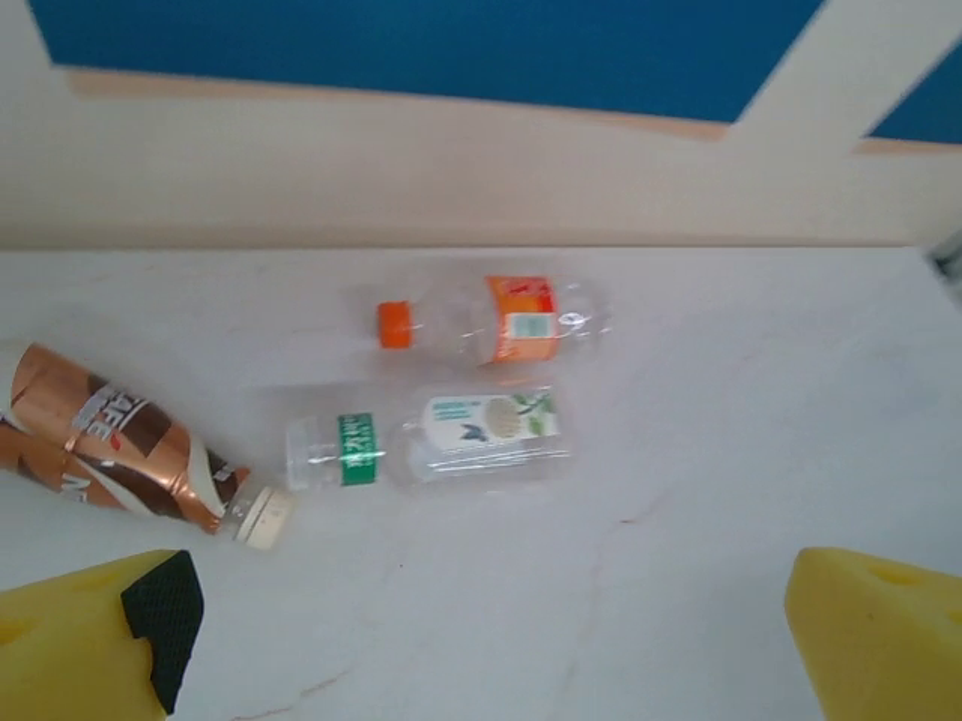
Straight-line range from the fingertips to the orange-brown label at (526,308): 297 mm.
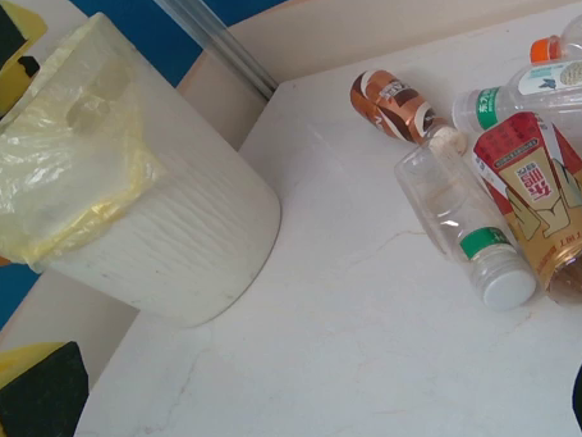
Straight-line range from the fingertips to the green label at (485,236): 291 mm.
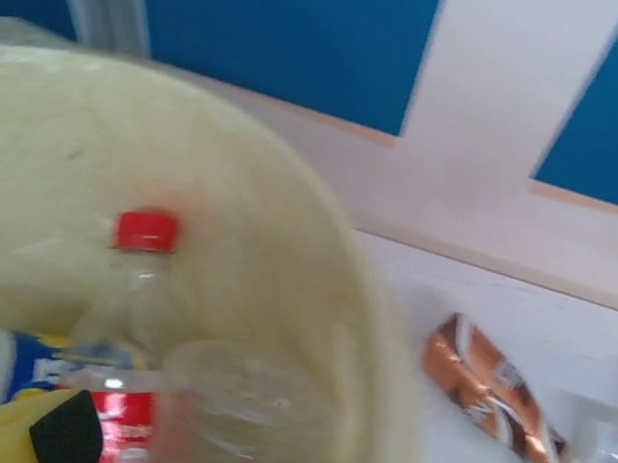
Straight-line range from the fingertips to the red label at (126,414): 166 mm.
